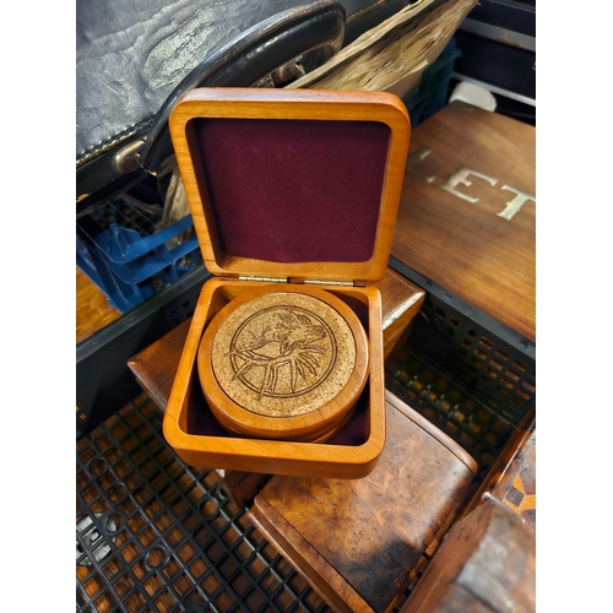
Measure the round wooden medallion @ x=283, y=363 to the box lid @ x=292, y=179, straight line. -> 107 millimetres
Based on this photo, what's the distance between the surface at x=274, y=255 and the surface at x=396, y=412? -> 135 millimetres
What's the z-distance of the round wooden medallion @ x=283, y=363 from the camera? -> 347 millimetres
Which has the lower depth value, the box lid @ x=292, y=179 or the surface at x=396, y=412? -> the box lid @ x=292, y=179
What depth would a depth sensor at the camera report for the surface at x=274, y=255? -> 396 millimetres
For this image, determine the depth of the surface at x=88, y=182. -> 395 millimetres
